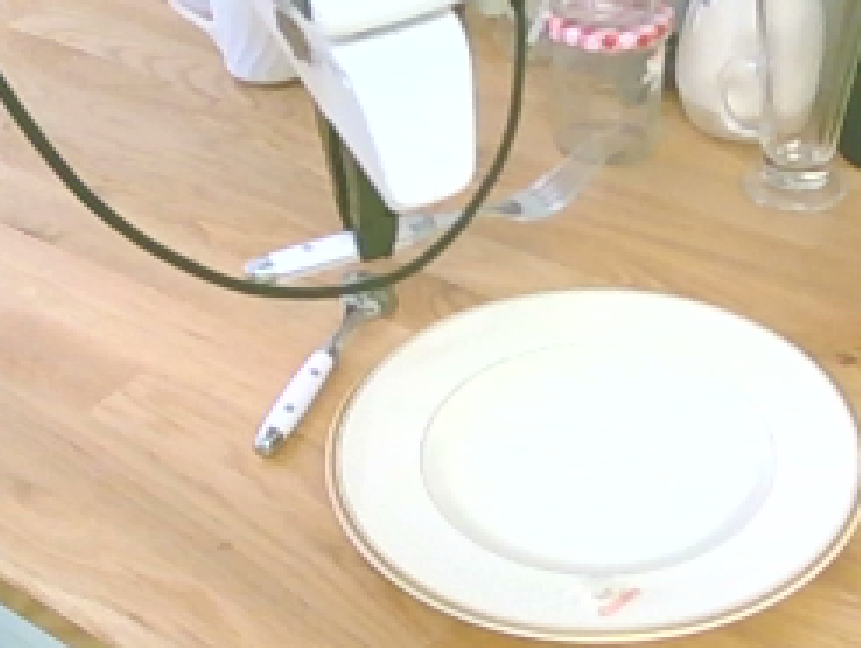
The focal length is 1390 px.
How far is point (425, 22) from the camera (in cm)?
51.7
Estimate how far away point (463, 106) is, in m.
0.532
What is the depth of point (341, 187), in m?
0.659
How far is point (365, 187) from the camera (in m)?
0.639
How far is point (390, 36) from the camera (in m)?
0.512
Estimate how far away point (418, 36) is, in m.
0.515
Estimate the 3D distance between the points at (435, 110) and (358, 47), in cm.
3.8
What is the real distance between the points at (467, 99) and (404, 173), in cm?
3.7
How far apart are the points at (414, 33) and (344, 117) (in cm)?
7.0
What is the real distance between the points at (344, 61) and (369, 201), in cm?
13.9
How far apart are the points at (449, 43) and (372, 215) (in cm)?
15.2
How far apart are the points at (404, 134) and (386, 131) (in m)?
0.007
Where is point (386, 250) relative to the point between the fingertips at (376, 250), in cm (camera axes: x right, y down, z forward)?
0.6, 0.1, -0.8
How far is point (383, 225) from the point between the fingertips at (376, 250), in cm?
2.6
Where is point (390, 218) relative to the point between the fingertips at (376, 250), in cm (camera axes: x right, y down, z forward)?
1.0, -1.2, -2.5
